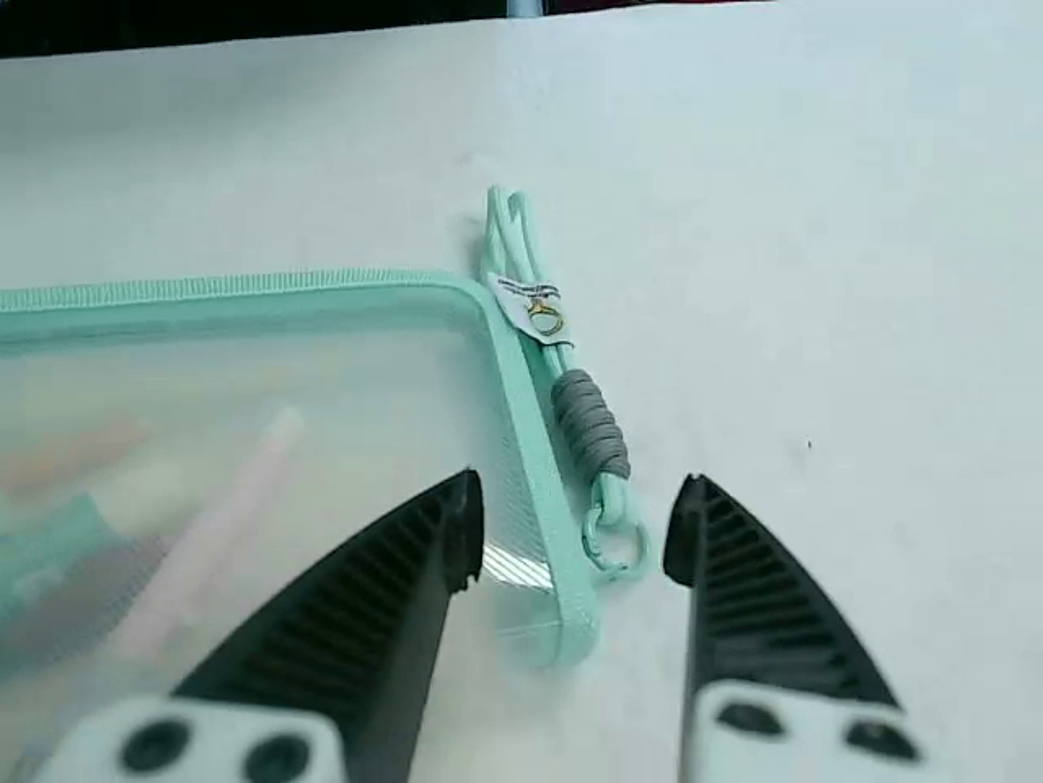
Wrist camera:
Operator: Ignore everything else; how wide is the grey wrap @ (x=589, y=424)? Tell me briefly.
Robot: About 1.5 cm across.
